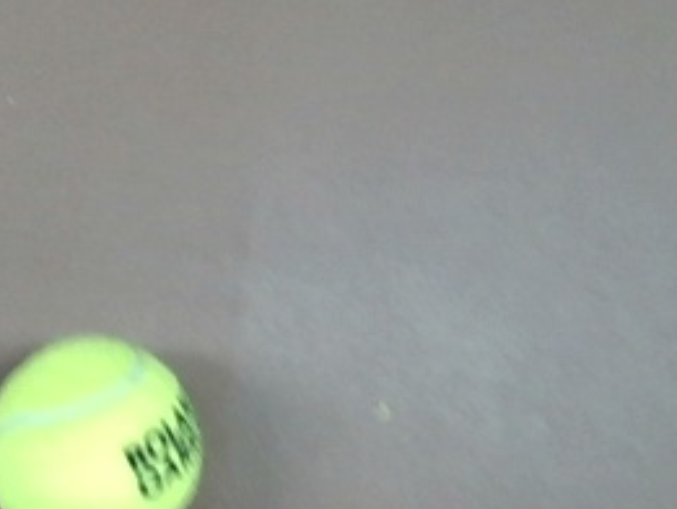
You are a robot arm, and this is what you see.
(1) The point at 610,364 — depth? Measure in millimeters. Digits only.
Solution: 366
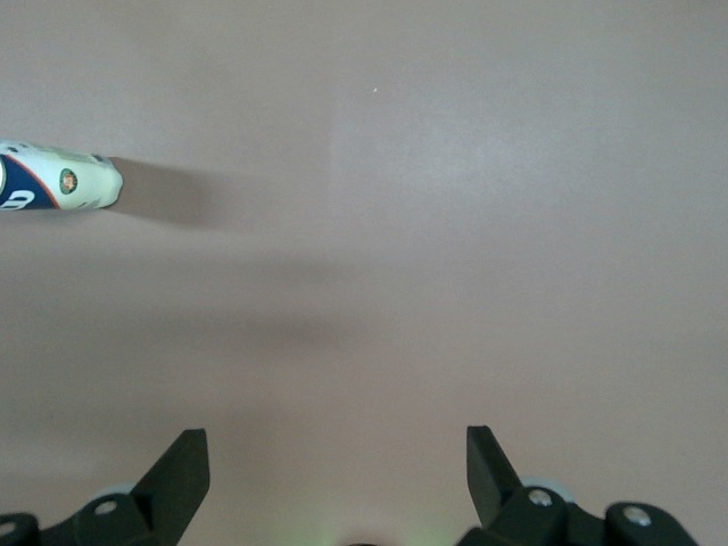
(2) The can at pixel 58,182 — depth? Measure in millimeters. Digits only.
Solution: 481
